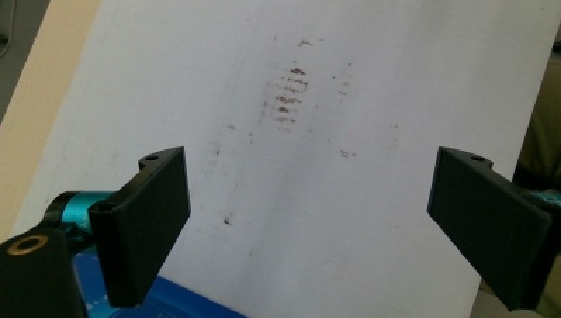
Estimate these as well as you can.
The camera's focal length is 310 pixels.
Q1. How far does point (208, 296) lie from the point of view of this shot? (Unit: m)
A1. 0.33

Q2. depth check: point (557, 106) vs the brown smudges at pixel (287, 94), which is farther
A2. point (557, 106)

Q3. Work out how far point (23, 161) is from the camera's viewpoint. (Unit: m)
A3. 0.39

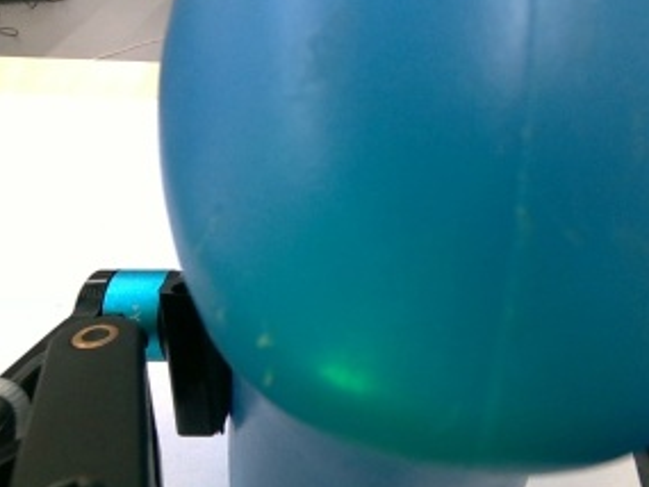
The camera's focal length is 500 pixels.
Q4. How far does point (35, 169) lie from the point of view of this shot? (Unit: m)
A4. 0.30

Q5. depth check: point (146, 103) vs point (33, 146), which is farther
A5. point (146, 103)

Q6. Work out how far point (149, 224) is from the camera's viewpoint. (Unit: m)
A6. 0.27

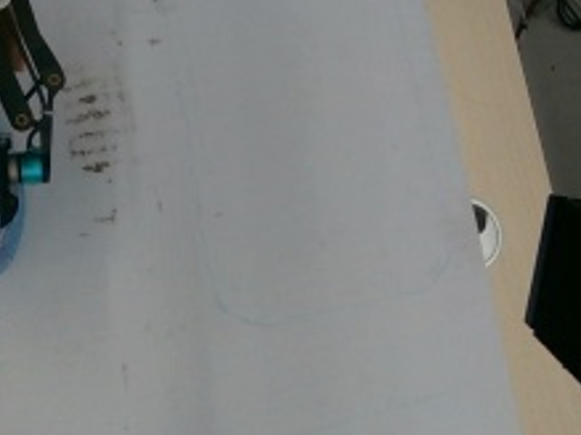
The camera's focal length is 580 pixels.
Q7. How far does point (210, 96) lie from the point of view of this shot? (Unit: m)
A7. 0.39

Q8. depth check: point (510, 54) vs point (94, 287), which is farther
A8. point (510, 54)

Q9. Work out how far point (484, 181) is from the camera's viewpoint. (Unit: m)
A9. 0.48

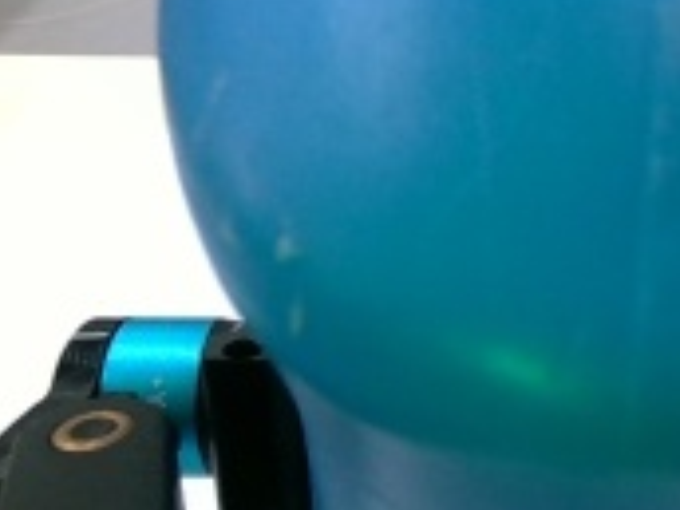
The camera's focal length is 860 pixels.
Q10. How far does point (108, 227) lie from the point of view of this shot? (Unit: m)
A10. 0.39

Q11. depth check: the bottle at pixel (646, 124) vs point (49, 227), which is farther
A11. point (49, 227)

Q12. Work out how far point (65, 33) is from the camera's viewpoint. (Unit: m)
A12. 2.11

